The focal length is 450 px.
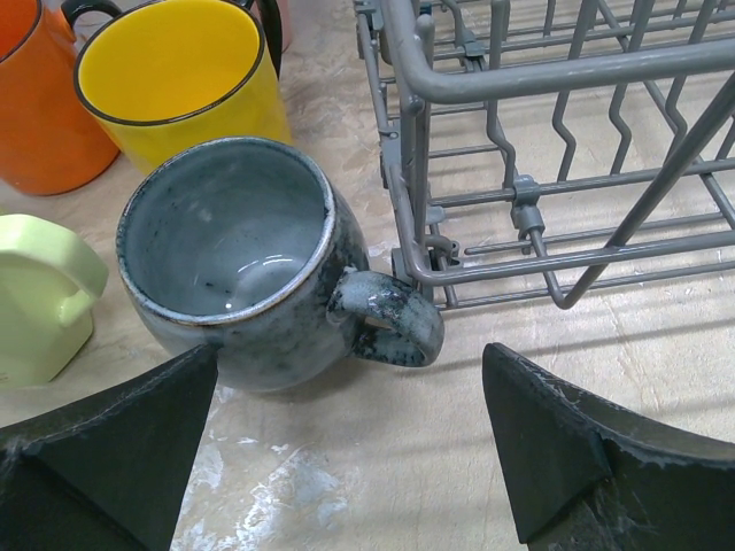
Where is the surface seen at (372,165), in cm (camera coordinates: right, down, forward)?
(0.0, -7.0, 27.4)

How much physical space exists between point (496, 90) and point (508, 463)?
96mm

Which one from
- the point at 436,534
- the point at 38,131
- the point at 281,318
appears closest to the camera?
the point at 281,318

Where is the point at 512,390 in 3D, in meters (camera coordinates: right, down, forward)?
(0.037, 0.029, 0.118)

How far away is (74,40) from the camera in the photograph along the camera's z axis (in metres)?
0.248

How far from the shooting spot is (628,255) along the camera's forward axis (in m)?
0.132

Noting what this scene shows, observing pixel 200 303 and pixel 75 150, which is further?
pixel 75 150

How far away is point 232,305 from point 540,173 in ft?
0.621

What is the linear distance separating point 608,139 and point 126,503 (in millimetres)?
298

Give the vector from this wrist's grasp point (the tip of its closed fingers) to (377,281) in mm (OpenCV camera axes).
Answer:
(10, -24, 8)

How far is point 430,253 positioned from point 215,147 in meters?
0.097

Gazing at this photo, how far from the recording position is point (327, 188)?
159 millimetres

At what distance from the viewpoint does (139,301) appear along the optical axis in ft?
0.477

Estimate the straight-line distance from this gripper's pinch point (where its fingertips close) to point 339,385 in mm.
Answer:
73

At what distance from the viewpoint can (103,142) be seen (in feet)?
0.902

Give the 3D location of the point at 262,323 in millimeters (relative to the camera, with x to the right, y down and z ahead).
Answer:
(-35, 14, 141)

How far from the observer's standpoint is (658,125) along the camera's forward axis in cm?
27.1

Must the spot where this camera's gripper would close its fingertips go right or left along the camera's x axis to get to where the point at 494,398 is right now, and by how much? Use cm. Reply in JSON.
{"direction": "right", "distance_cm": 4.5}

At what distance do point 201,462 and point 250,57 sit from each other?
20.2 centimetres

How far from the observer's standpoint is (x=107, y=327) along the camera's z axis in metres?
0.238

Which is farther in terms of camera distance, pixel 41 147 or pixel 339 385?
pixel 41 147

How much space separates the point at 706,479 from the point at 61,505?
0.308ft

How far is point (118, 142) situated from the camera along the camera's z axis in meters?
0.202

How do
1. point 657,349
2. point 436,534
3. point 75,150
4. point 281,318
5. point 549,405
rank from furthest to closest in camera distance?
1. point 75,150
2. point 657,349
3. point 436,534
4. point 281,318
5. point 549,405

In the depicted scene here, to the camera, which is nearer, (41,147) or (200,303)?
(200,303)

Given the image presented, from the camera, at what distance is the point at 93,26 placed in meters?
0.266

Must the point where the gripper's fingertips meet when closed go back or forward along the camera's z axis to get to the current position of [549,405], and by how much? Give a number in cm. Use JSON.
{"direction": "back", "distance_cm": 5.4}
